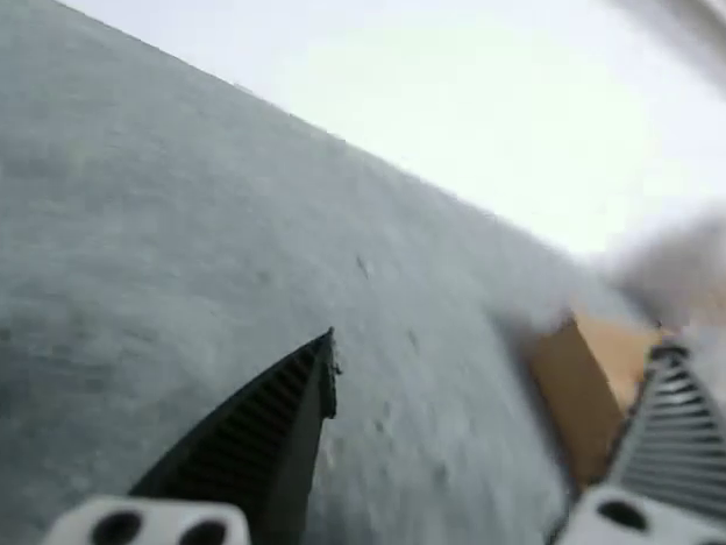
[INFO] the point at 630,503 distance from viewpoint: 0.07m.
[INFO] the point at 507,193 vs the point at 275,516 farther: The point at 507,193.
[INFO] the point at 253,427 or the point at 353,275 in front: The point at 253,427.
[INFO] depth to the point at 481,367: 0.32m.
